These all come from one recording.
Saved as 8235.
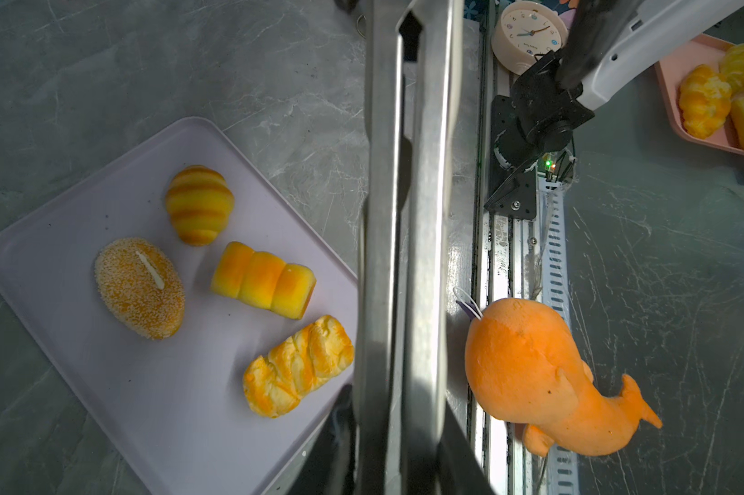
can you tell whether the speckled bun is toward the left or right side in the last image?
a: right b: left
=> b
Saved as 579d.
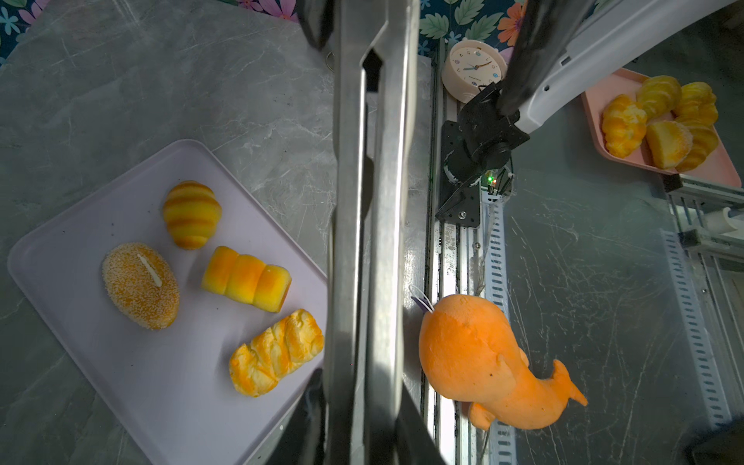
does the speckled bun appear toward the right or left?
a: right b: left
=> b
